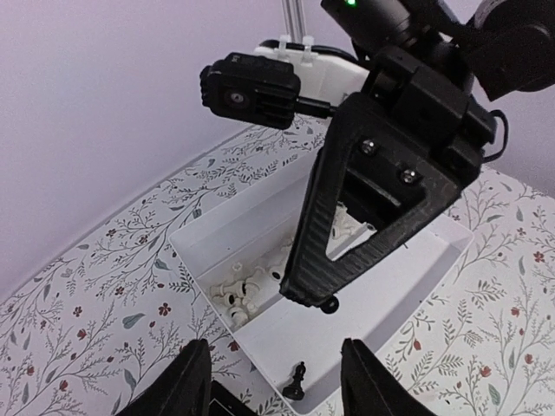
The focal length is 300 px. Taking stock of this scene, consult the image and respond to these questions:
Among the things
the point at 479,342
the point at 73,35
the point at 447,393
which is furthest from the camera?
the point at 73,35

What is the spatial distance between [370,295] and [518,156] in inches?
14.75

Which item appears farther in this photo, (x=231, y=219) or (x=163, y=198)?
(x=163, y=198)

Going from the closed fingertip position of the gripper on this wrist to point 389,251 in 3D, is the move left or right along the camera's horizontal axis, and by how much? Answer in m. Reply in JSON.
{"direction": "right", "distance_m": 0.045}

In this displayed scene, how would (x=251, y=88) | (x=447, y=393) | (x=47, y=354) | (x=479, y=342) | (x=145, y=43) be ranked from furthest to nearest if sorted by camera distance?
(x=145, y=43), (x=47, y=354), (x=479, y=342), (x=447, y=393), (x=251, y=88)

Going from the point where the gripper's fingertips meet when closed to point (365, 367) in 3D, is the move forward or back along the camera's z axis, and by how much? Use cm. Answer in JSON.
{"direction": "back", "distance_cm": 2.2}

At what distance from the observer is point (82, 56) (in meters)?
0.344

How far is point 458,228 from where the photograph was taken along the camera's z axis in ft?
0.977

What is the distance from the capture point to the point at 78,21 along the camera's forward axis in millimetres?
312

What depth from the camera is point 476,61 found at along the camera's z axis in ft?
0.413

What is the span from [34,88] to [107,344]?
369 mm

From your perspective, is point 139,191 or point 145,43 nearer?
point 145,43

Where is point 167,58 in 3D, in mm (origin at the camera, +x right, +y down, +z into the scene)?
(-184, -250, 445)

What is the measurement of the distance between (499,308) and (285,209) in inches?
11.81

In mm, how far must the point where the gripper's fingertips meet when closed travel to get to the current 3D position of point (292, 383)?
175

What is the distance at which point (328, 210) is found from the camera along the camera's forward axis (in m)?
0.114

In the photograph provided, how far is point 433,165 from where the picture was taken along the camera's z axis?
117 mm

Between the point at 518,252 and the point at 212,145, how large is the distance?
0.567m

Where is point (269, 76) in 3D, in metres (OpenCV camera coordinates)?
(-0.003, -0.066, 0.144)

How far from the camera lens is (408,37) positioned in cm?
14.7

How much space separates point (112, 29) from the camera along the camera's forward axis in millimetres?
356

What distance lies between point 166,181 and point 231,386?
0.373 m

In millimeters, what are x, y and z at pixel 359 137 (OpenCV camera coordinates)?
(36, -28, 121)

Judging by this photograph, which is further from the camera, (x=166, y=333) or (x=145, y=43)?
(x=145, y=43)

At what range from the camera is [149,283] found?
1.143 ft

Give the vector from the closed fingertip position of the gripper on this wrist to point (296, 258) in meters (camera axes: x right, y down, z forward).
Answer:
(0.007, -0.031, 0.014)

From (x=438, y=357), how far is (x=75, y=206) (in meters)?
0.560
